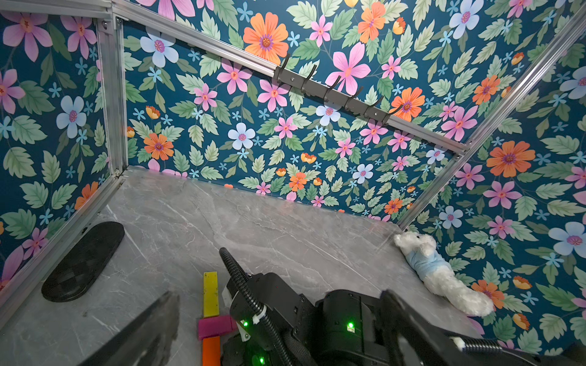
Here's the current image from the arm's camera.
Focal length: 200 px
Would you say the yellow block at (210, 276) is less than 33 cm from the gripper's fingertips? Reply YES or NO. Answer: NO
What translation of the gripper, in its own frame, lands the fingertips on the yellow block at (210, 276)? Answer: left 16.0 cm, down 28.8 cm, forward 25.7 cm
